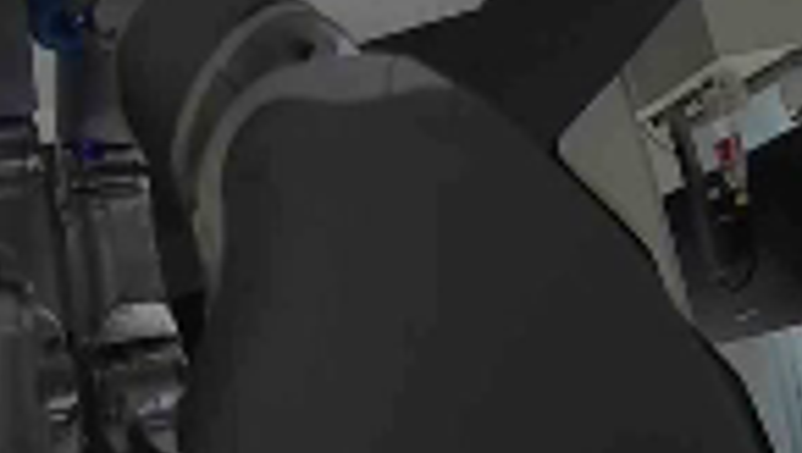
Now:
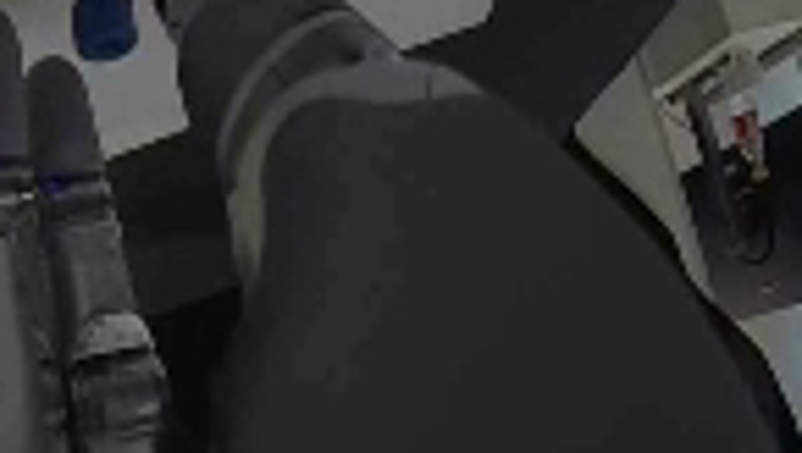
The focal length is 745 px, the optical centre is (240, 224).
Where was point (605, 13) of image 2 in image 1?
[602, 10]
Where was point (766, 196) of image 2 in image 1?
[746, 222]
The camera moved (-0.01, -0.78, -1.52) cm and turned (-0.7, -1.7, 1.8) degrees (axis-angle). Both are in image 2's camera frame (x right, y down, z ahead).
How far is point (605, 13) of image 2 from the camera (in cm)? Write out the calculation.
Same point in image 1: (602, 10)
Lens distortion: too large to triangulate
Depth: about 32.1 cm
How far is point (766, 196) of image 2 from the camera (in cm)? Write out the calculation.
Same point in image 1: (746, 222)
Lens distortion: too large to triangulate
Depth: about 154.8 cm
